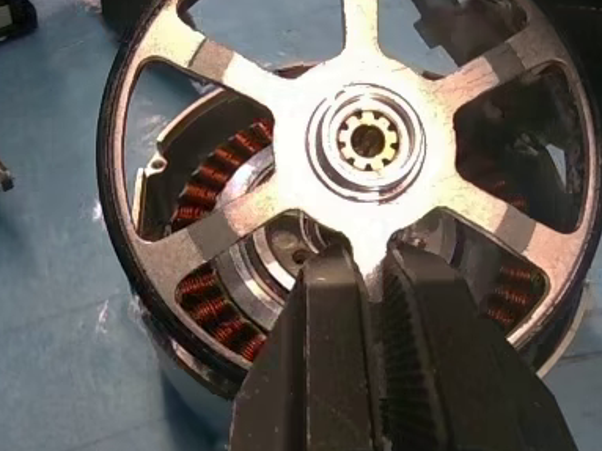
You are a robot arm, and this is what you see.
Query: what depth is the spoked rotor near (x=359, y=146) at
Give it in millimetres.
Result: 98 mm
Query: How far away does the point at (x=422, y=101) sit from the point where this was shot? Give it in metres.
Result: 0.10 m
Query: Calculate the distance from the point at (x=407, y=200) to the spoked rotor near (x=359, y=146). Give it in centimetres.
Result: 1 cm
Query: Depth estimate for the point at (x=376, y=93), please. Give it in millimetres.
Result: 98 mm
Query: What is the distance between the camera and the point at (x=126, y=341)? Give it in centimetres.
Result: 16 cm
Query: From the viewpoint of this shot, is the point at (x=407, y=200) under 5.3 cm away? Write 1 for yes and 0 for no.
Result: 0
